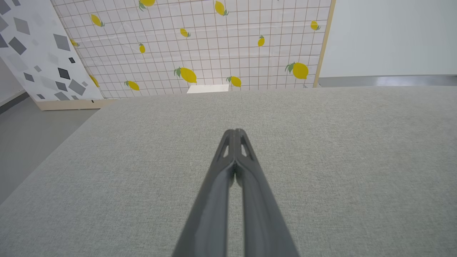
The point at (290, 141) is 0 centimeters above the table.
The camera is 21 centimeters above the table.
